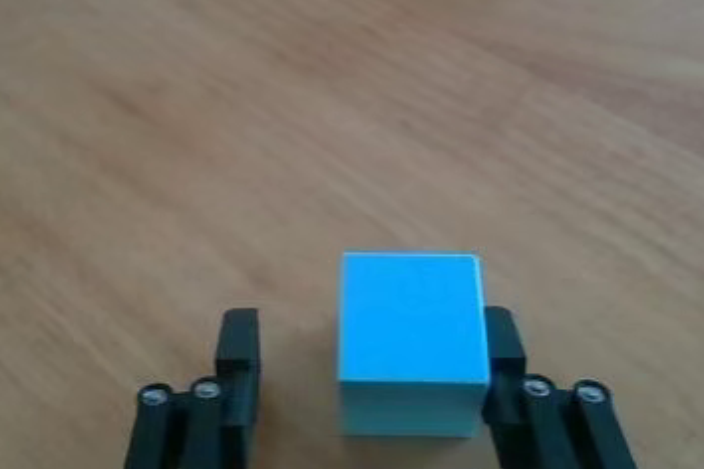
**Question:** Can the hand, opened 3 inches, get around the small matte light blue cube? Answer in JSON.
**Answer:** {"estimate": true}

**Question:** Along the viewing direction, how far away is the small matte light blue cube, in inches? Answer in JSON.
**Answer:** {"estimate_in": 6.3}

